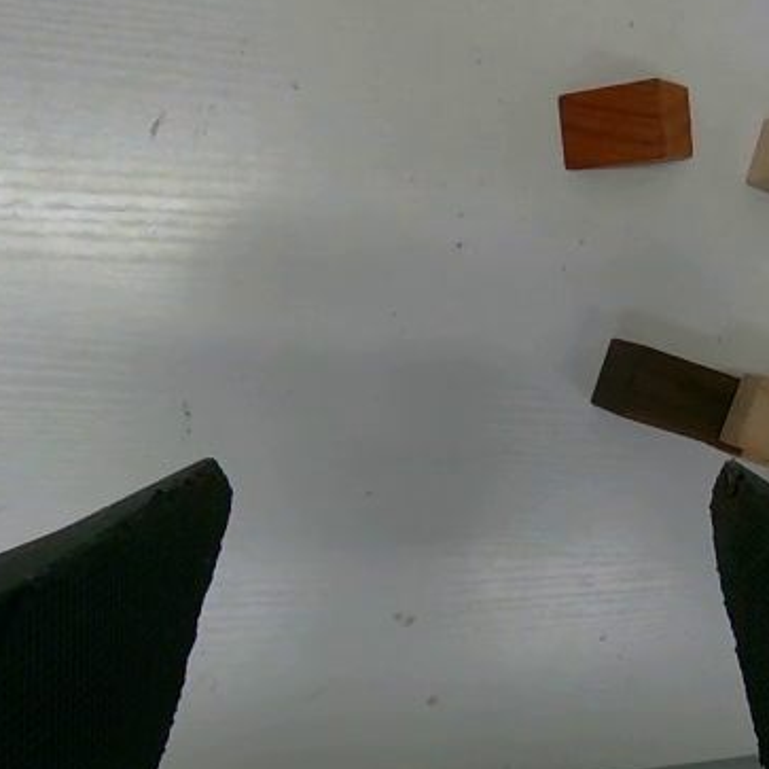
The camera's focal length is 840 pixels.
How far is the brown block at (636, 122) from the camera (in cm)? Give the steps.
Physical size ≈ 5.1 cm
Edge pixels: (561, 130), (690, 117)
Size in the image = √((690 − 561)² + (130 − 117)²) = 130 px
Depth = focal length × physical size ÷ size in the image = 840 × 5.1 ÷ 130 = 33.0 cm
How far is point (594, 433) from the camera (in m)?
0.358
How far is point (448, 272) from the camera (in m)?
0.328
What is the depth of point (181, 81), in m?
0.289
